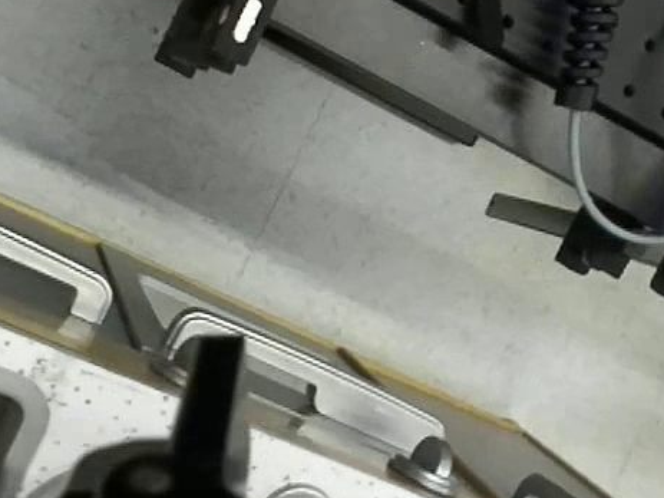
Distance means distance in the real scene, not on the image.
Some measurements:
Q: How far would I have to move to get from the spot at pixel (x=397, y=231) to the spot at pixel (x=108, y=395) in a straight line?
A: Approx. 71 centimeters
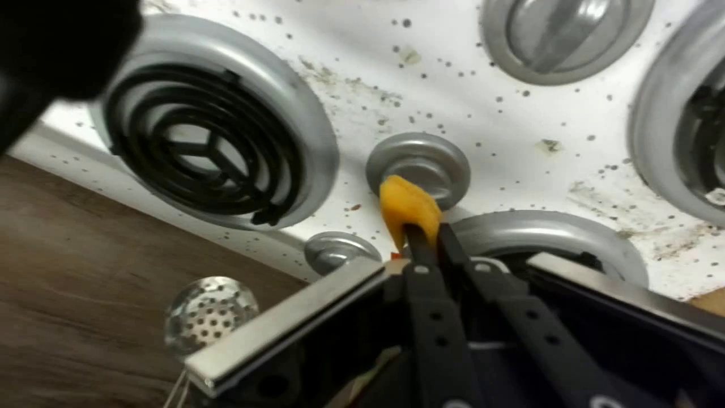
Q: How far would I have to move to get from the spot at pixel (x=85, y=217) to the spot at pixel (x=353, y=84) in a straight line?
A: Approx. 21 centimeters
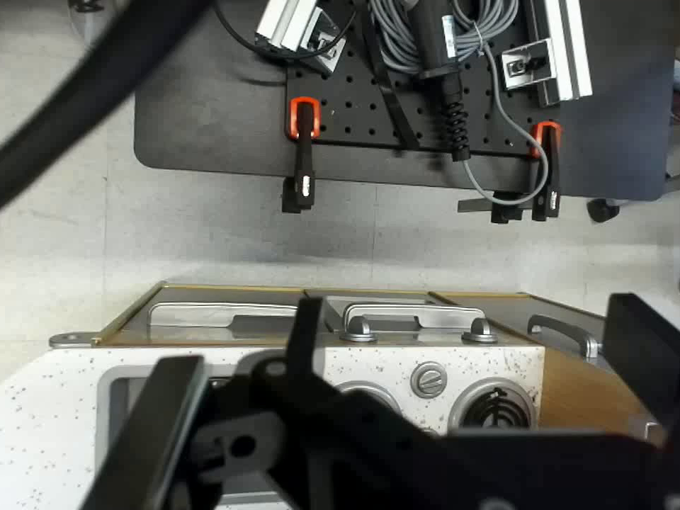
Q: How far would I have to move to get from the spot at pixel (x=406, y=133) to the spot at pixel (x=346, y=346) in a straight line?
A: Approx. 31 centimeters
